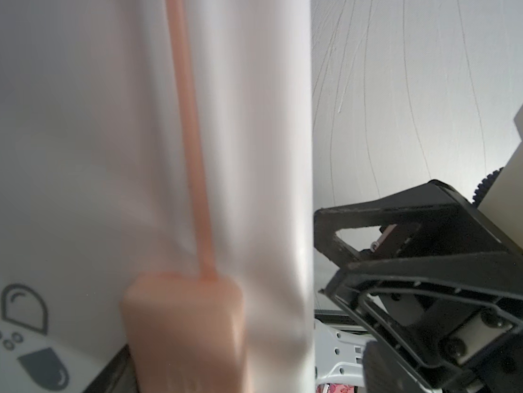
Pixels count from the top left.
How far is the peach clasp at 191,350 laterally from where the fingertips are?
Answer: left: 1.5 centimeters
